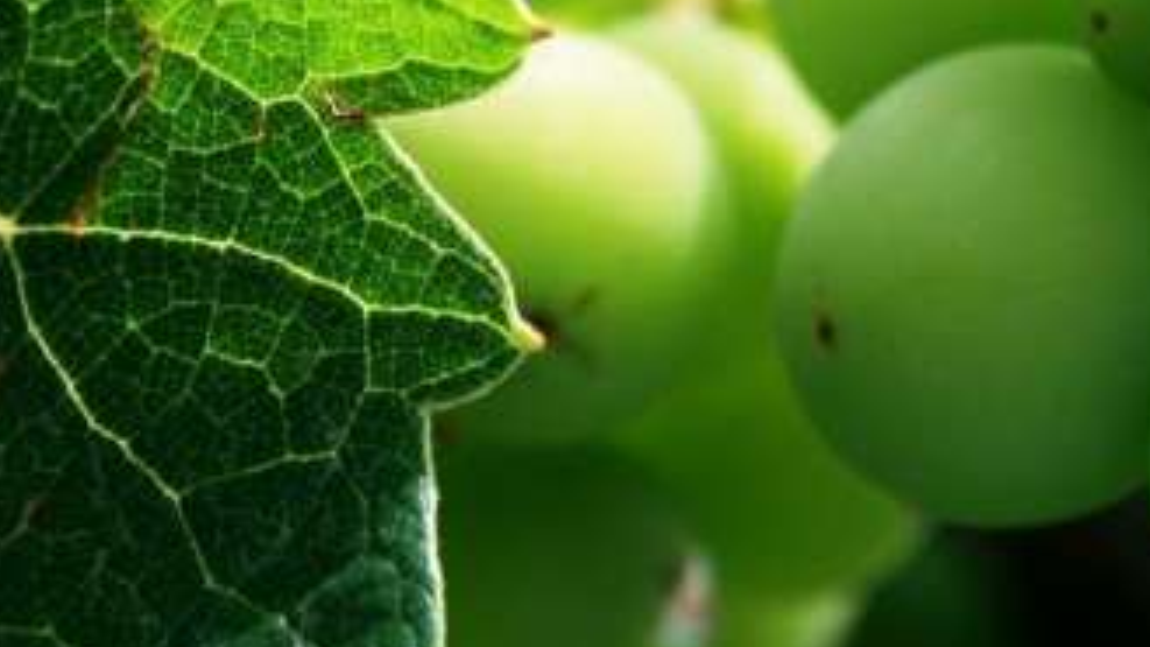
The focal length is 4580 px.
Prompt: I want to know how far the green grape at pixel <588, 229> is from the camera.
Response: about 17.7 centimeters

